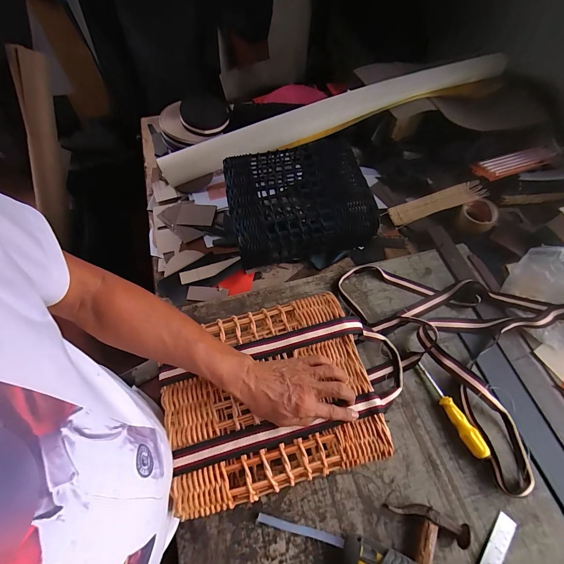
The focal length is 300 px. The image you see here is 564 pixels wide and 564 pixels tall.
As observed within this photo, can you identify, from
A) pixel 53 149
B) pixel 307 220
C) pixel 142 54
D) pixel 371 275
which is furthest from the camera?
pixel 53 149

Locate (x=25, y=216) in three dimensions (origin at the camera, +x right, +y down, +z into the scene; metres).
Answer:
(-0.243, -0.062, 0.282)

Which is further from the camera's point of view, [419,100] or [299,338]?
[419,100]

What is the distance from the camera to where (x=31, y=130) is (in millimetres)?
1281

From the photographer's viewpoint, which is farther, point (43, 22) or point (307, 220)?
point (43, 22)

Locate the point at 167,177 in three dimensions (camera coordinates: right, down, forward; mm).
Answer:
(-316, -288, 820)

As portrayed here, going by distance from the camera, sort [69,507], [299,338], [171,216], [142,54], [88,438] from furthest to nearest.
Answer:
[142,54], [171,216], [299,338], [88,438], [69,507]

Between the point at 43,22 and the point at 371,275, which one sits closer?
the point at 371,275

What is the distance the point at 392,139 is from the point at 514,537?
1.044 m

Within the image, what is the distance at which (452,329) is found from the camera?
24.79 inches

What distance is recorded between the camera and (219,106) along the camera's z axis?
3.213 ft

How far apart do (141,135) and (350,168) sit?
0.711 metres

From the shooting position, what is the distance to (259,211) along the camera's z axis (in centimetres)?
60.7

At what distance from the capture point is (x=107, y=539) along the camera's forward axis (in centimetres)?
23.8

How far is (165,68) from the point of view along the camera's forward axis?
3.163 feet

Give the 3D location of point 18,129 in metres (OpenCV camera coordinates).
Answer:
(-1.246, -0.718, 1.407)

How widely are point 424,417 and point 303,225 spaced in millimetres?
425

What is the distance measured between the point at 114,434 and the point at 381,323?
1.555 feet

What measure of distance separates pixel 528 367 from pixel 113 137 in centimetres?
169.8

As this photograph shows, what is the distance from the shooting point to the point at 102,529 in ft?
0.770

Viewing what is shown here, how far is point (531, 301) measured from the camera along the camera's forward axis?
2.129 feet

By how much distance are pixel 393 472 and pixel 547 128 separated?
1066 mm

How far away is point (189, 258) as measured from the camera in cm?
70.6
